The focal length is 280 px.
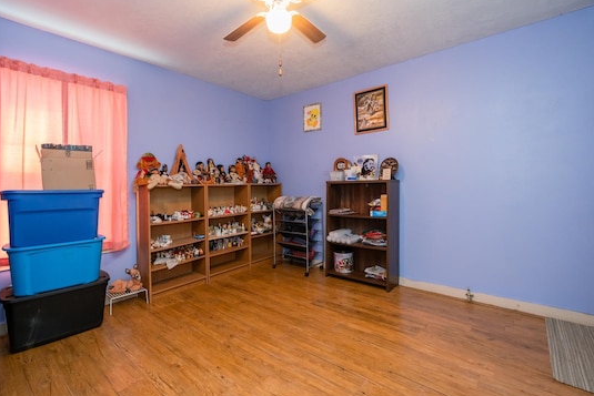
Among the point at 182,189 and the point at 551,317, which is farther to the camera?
the point at 182,189

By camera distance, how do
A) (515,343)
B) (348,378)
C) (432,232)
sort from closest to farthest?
(348,378)
(515,343)
(432,232)

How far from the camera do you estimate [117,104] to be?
9.30ft

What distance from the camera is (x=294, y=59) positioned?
312 cm

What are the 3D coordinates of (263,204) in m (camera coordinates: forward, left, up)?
(4.33, 0.52, -0.10)

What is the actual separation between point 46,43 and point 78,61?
246 mm

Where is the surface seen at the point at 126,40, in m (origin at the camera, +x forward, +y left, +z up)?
(2.63, 1.64, 1.51)

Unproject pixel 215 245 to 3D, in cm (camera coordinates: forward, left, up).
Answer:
(378, 111, -65)

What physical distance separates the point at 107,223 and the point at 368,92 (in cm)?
332

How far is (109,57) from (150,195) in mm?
1494

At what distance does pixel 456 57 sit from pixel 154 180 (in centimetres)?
341

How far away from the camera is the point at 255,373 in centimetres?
182

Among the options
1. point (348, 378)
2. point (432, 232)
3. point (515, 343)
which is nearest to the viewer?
point (348, 378)

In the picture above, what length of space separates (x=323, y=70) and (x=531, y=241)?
2.81 meters

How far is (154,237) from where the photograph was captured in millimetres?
3207

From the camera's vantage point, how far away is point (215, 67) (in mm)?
3287

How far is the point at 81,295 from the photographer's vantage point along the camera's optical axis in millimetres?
2269

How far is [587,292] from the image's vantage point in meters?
2.36

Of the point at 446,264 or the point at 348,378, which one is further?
the point at 446,264

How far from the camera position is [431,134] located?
3.10 meters

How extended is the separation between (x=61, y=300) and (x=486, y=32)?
4.37 meters

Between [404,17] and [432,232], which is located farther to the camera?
[432,232]

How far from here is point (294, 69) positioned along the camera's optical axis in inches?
134
